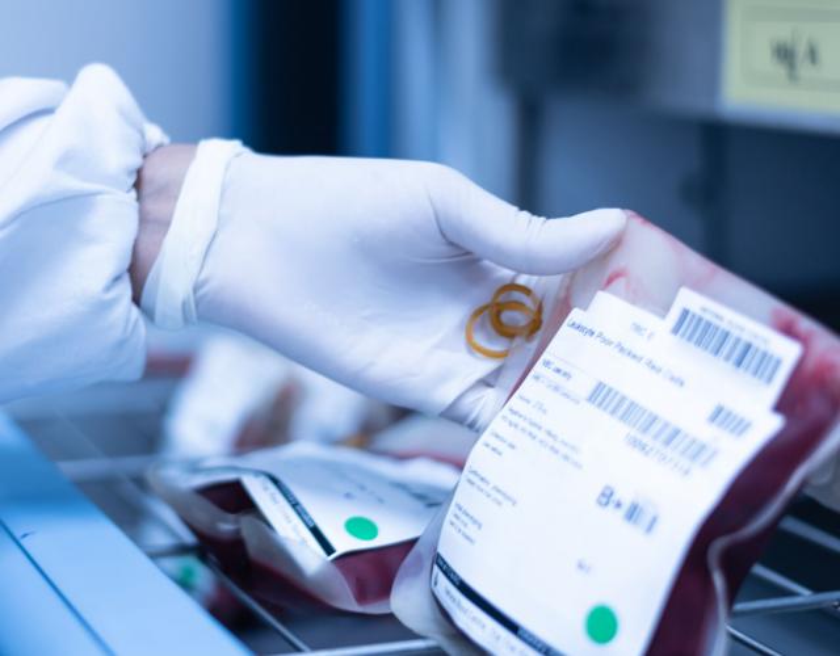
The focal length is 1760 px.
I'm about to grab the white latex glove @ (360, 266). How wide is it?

About 3.9 in.

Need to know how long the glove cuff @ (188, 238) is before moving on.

About 3.5 in.

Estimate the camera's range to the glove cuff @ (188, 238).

About 30.8 in.

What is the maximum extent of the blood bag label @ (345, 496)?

About 3.3 in.

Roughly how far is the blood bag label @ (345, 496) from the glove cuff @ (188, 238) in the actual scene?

About 5.3 in.

